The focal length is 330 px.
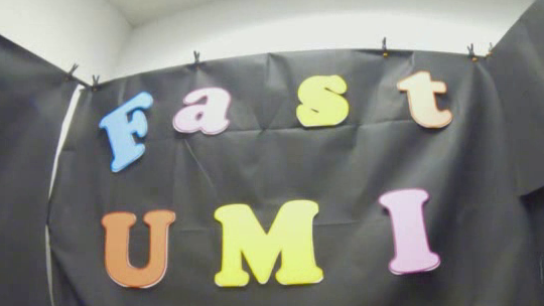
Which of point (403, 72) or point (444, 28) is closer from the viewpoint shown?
point (403, 72)

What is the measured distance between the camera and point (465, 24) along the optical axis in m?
1.68

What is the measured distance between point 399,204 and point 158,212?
0.86 m

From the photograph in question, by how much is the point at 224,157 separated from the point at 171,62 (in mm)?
825

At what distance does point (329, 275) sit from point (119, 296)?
78.9 centimetres

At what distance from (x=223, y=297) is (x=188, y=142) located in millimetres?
692

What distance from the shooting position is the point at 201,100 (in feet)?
4.65

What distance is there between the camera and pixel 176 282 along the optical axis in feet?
3.31

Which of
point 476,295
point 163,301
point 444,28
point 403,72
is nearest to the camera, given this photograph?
point 476,295

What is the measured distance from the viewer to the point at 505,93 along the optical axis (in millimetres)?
1062

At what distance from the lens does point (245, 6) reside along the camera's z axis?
7.206ft

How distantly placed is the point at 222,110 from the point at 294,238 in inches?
26.90

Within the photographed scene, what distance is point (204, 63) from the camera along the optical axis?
1.56 metres

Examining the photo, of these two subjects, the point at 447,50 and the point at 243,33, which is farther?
the point at 243,33

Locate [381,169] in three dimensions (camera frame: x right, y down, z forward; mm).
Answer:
(374, 60, 1074)

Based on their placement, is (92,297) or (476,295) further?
(92,297)

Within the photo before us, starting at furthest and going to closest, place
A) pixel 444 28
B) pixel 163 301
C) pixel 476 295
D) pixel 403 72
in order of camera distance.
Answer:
1. pixel 444 28
2. pixel 403 72
3. pixel 163 301
4. pixel 476 295

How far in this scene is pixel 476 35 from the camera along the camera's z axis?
160.6cm

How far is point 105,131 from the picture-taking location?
1.41 meters

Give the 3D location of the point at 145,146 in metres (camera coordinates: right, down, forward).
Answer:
(-0.550, -0.056, 1.331)

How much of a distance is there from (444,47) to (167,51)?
1695mm

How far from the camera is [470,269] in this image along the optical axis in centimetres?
79.5

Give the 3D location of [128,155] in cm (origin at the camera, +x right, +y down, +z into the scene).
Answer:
(-62.5, -1.9, 130.8)
